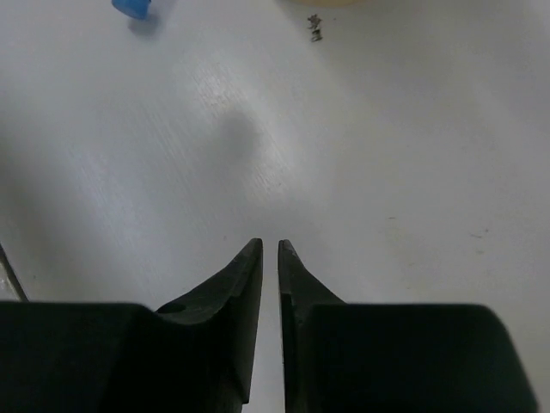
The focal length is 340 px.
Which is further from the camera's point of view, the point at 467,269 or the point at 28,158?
the point at 28,158

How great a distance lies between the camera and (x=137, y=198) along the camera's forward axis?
333mm

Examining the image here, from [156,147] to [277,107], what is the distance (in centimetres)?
12.7

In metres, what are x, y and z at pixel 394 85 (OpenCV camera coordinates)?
(0.111, -0.118, 0.334)

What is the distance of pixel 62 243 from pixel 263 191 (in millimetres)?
207

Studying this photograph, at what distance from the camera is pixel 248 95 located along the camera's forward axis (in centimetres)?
33.9

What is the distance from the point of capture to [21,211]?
0.337 meters

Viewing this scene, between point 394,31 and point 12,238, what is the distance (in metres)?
0.437

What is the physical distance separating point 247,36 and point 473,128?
244mm

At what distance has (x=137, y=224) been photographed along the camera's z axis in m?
0.331

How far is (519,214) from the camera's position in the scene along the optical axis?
317mm

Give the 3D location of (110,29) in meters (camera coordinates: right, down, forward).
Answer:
(-0.182, -0.184, 0.352)

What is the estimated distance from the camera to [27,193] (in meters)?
0.338

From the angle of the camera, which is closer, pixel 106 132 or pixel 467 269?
pixel 467 269

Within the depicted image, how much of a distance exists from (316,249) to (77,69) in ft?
1.015

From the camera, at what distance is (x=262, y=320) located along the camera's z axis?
317mm

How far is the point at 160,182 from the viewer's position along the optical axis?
1.096ft

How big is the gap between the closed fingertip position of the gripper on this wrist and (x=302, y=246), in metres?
0.176

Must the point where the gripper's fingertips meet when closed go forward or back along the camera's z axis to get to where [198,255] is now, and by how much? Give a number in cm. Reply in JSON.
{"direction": "forward", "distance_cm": 17.6}

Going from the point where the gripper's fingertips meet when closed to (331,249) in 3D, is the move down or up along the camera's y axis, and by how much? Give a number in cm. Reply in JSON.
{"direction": "down", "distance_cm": 2.4}

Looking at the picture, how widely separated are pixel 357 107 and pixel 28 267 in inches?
14.27

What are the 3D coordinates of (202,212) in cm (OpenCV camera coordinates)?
(-7.8, 0.8, 33.0)

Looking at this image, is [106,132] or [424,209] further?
[106,132]

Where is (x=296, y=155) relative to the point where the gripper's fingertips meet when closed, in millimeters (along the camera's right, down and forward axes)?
(20, -67, 182)

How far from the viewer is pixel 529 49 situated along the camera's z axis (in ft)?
1.087
